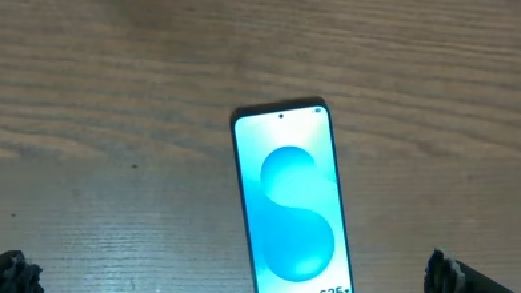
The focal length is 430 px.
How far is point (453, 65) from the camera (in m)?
0.35
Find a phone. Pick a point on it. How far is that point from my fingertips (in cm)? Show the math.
Where the fingertips would meet: at (230, 283), depth: about 9.5 cm
Phone: at (289, 184), depth: about 31.9 cm
Ahead = object depth - fingertip depth = 31.9 - 9.5 = 22.4 cm
Right of the fingertips: about 4.1 cm
Down from the fingertips: about 0.6 cm
Total distance = sqrt(ahead^2 + right^2 + down^2) = sqrt(22.4^2 + 4.1^2 + 0.6^2) = 22.8 cm
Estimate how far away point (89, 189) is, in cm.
30.7
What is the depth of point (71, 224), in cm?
30.5
